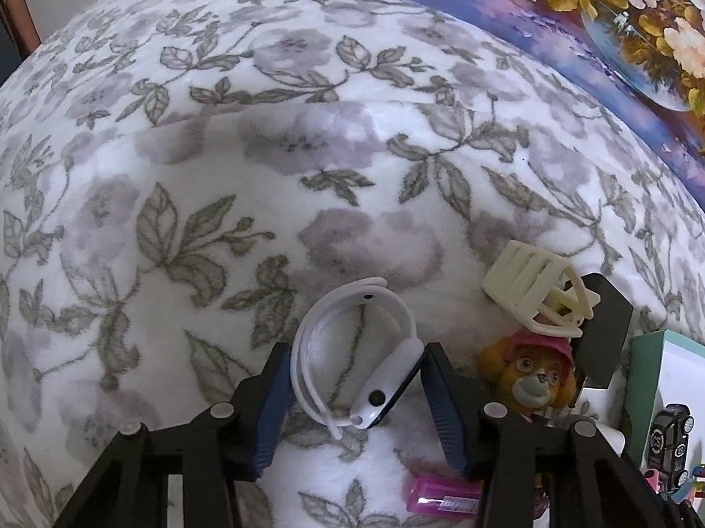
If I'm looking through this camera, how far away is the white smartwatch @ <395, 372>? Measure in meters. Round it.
0.10 m
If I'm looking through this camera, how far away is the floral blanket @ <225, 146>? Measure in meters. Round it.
0.16 m
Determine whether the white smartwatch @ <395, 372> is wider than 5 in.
no
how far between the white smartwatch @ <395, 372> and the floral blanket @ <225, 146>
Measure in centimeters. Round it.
15 cm
